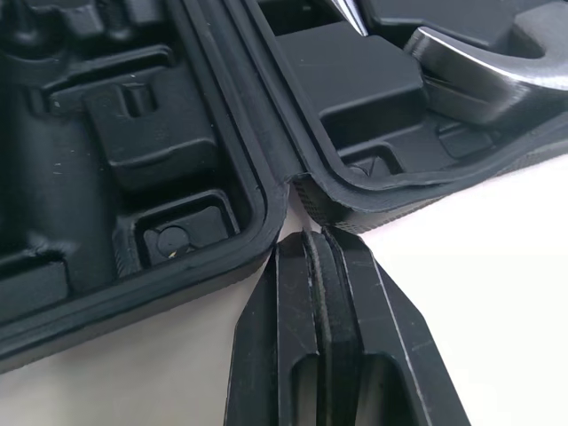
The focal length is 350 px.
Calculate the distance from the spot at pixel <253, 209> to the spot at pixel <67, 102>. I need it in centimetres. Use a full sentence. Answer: The vector from the spot at pixel <253, 209> to the spot at pixel <67, 102> has a length of 8.0 cm.
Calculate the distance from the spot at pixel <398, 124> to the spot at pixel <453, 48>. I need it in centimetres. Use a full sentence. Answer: The vector from the spot at pixel <398, 124> to the spot at pixel <453, 48> has a length of 3.0 cm.
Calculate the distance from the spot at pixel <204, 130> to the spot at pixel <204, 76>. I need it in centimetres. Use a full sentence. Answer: The vector from the spot at pixel <204, 130> to the spot at pixel <204, 76> has a length of 1.7 cm.
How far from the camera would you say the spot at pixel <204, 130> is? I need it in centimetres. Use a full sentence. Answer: The camera sees the spot at pixel <204, 130> at a depth of 10.1 cm.
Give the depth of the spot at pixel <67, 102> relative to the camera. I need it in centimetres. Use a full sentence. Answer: From the viewpoint of this photo, the spot at pixel <67, 102> is 11.5 cm away.
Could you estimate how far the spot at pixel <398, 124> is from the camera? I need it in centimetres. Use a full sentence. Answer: The camera depth at the spot at pixel <398, 124> is 11.7 cm.
